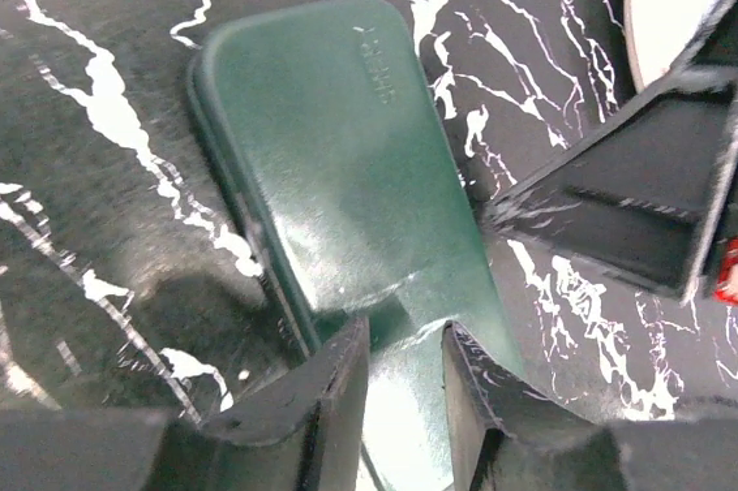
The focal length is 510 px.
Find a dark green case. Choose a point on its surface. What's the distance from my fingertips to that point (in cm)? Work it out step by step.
Where the fingertips would meet: at (404, 333), depth: about 14.9 cm
Dark green case: at (314, 112), depth: about 15.0 cm
Forward = object depth - fingertip depth = 15.0 - 14.9 = 0.1 cm
Right of the fingertips: about -2.7 cm
Down from the fingertips: about -6.5 cm
Straight-line distance = sqrt(forward^2 + right^2 + down^2) = sqrt(0.1^2 + (-2.7)^2 + (-6.5)^2) = 7.0 cm
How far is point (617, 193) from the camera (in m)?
0.161
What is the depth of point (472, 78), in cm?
21.9
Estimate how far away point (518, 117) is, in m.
0.233
